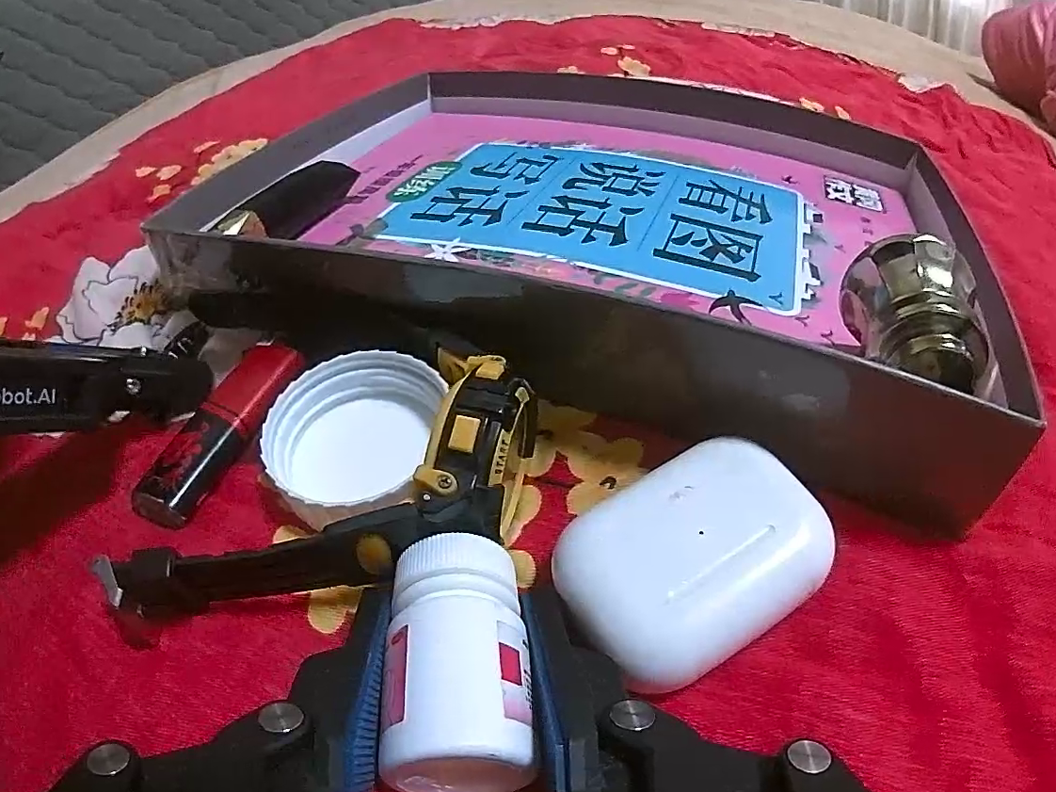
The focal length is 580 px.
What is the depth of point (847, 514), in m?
0.117
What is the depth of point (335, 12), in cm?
81.3
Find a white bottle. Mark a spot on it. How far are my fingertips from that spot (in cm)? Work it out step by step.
Where the fingertips would meet: pixel (466, 615), depth ≈ 12.9 cm
White bottle: pixel (454, 713), depth ≈ 8.2 cm
Ahead = object depth − fingertip depth = 8.2 − 12.9 = -4.7 cm
Right of the fingertips ≈ -0.2 cm
Down from the fingertips ≈ 0.2 cm
Total distance = √(ahead² + right² + down²) = √((-4.7)² + (-0.2)² + 0.2²) = 4.7 cm
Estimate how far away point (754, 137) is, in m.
0.247
